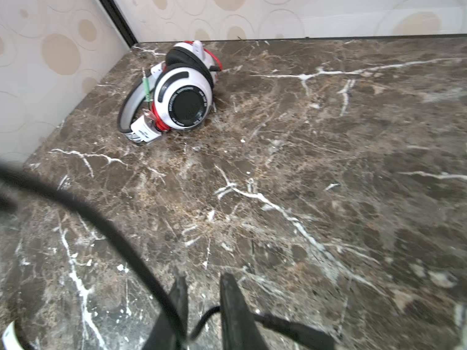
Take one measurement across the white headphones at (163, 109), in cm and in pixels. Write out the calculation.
True size ≈ 20.3 cm
Opposite edges: (136, 142), (211, 53)
Size in the image = √((211 - 136)² + (142 - 53)²) = 116 px
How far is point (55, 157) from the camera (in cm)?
52.2
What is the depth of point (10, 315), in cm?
32.6
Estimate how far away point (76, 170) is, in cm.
46.0
